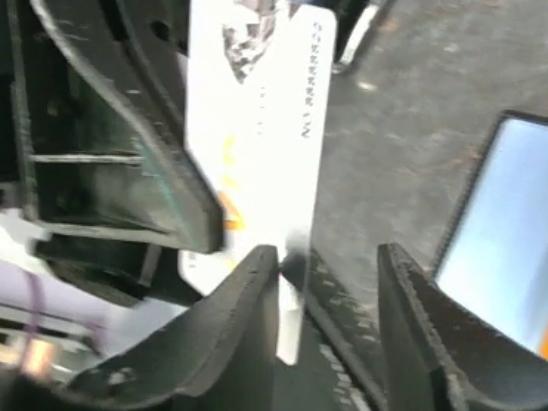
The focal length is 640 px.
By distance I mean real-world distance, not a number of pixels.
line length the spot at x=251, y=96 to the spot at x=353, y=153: 30 cm
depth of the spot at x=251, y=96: 15 cm
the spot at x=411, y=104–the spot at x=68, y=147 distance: 24 cm
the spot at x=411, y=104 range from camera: 40 cm
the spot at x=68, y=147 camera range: 22 cm
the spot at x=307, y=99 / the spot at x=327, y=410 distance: 28 cm
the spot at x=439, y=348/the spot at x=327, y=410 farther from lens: the spot at x=327, y=410
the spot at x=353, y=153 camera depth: 44 cm
